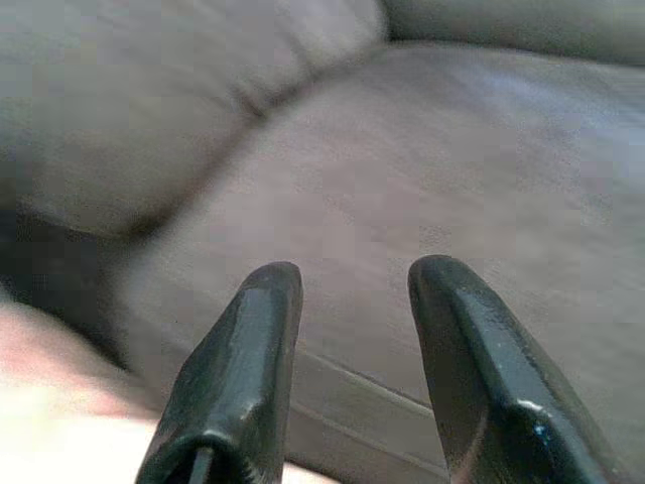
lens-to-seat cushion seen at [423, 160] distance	0.297 m
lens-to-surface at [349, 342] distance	0.213 m
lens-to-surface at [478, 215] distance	0.256 m
